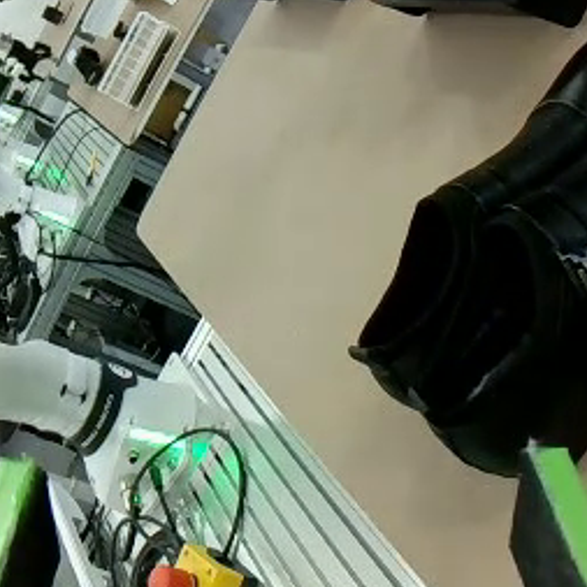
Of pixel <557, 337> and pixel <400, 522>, pixel <400, 522> is lower.
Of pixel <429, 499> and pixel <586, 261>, pixel <429, 499> is lower.
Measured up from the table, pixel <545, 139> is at 5.7 cm.
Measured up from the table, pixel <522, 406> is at 7.1 cm.
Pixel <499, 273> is 8.7 cm above the table.
